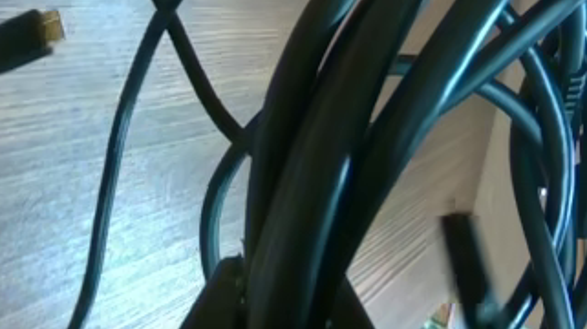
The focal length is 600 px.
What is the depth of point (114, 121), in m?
0.271
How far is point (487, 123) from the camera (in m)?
0.808
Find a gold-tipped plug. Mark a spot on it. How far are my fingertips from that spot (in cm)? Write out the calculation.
Where the fingertips would meet: pixel (274, 288), depth ≈ 9.5 cm
Gold-tipped plug: pixel (32, 31), depth ≈ 21.1 cm
Forward = object depth − fingertip depth = 21.1 − 9.5 = 11.6 cm
Right of the fingertips ≈ -8.8 cm
Down from the fingertips ≈ -5.0 cm
Distance = √(forward² + right² + down²) = √(11.6² + (-8.8)² + (-5.0)²) = 15.4 cm
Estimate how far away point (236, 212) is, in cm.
36.8
